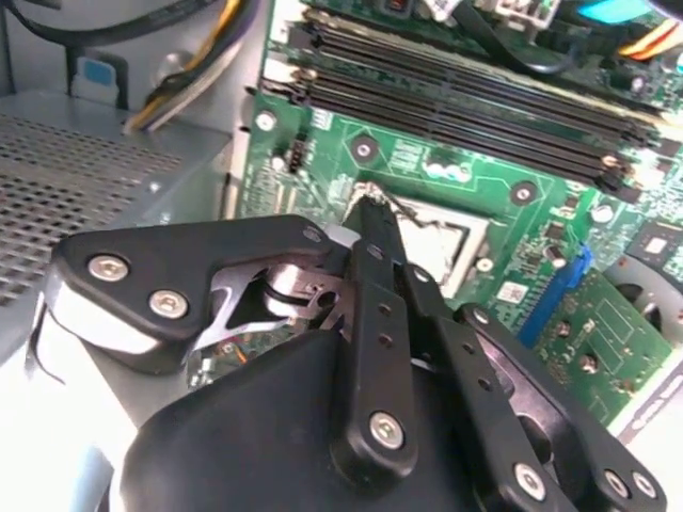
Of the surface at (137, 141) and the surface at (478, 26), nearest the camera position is the surface at (478, 26).
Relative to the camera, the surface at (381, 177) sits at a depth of 8 in.
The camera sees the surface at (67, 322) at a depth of 3 in.
